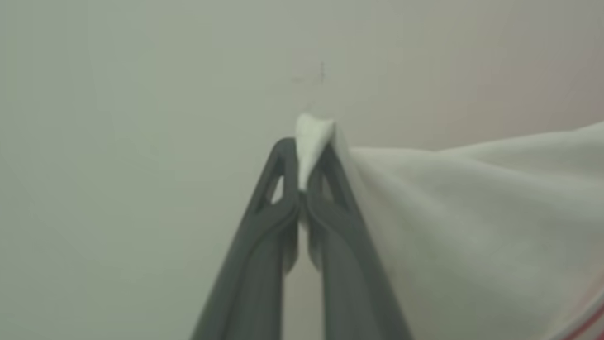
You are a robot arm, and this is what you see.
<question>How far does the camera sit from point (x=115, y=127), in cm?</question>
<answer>25.9</answer>
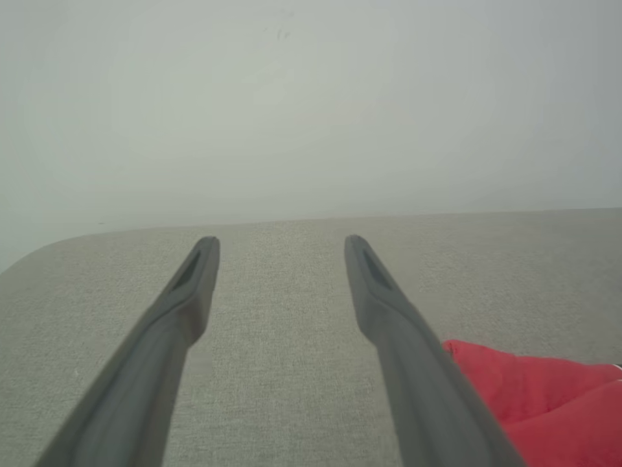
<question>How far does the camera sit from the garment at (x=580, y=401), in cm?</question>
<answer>20.8</answer>
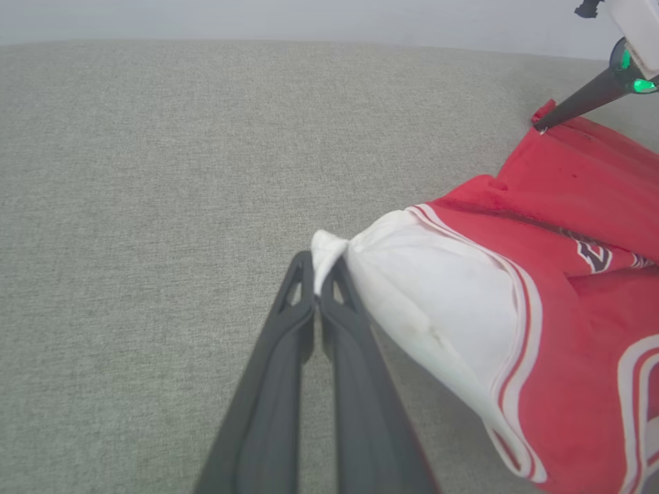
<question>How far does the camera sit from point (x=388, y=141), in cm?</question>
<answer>27.5</answer>
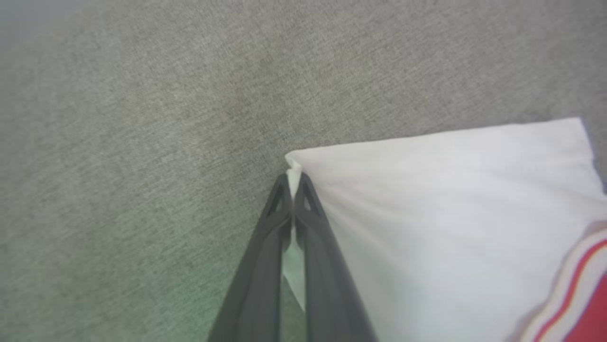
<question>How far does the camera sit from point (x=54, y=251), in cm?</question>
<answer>9.3</answer>
